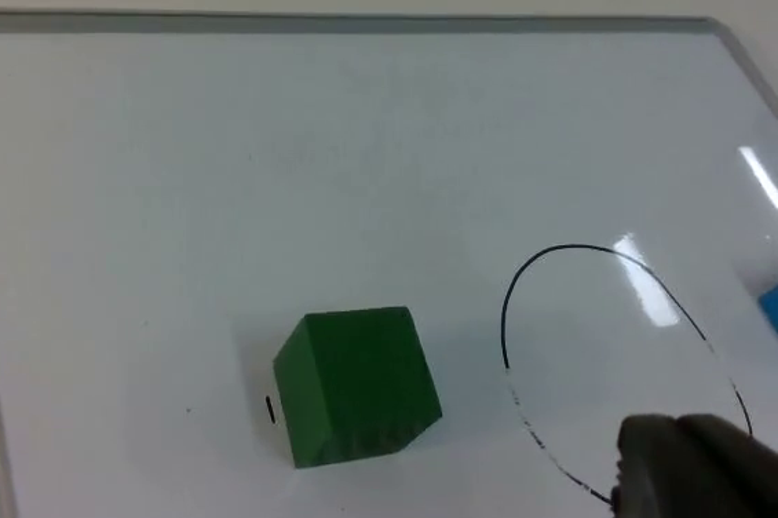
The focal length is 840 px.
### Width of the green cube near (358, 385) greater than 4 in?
No

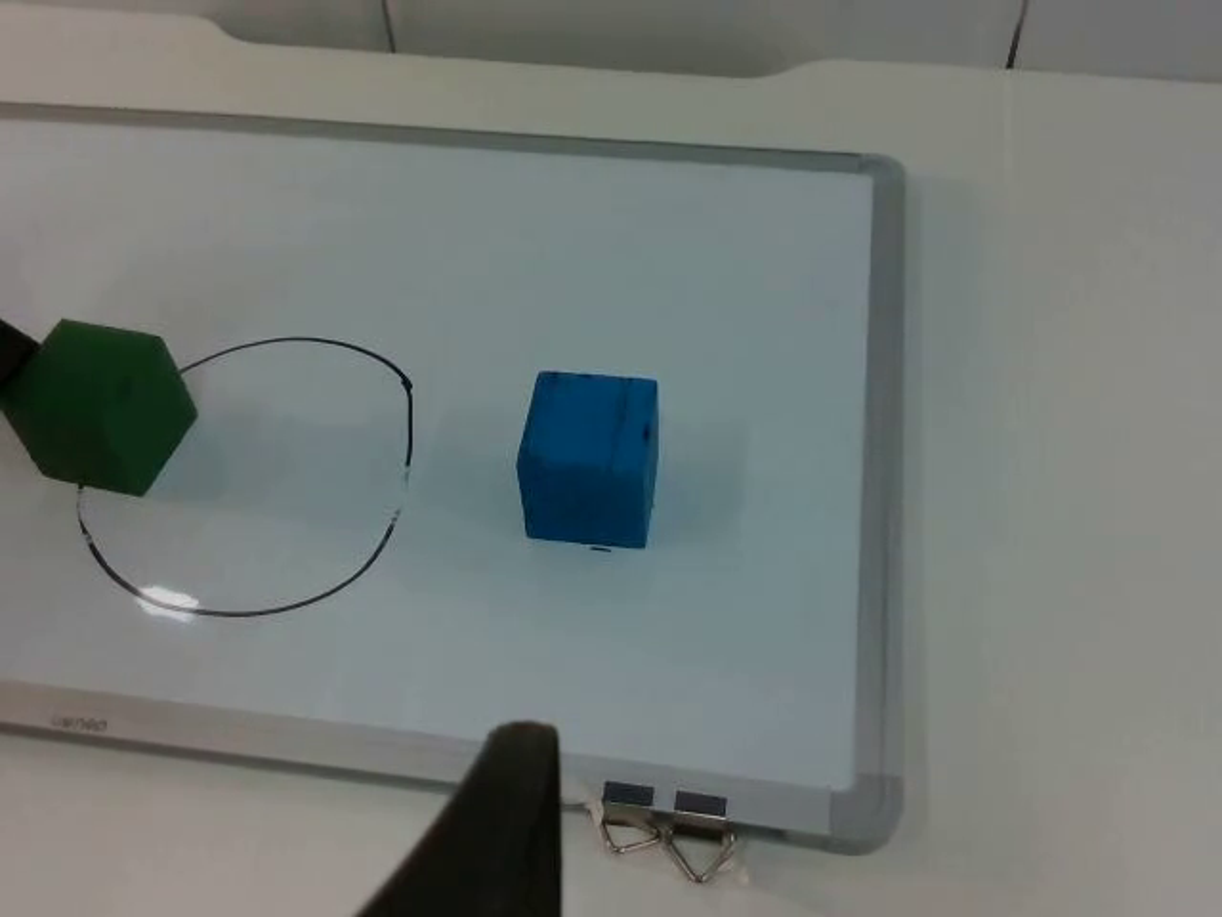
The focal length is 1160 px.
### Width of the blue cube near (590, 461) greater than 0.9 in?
Yes

